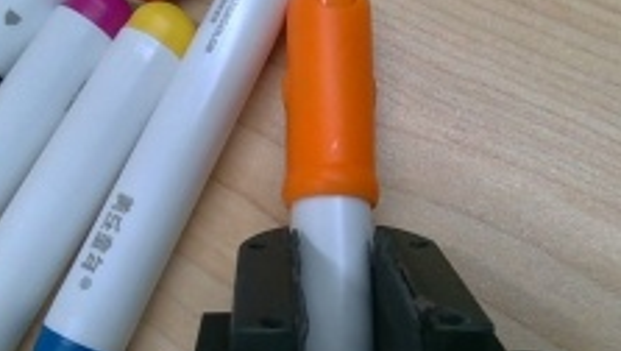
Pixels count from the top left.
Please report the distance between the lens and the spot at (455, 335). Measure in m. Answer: Estimated at 0.069 m.
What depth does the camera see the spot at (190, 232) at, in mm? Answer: Roughly 118 mm from the viewpoint.
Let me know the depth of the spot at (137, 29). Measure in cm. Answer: About 11.8 cm from the camera.
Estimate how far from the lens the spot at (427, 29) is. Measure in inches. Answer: The camera is 5.1 in from the spot at (427, 29).
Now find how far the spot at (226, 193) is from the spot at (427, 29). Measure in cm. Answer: About 5.3 cm apart.
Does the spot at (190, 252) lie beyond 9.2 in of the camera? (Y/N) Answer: N.
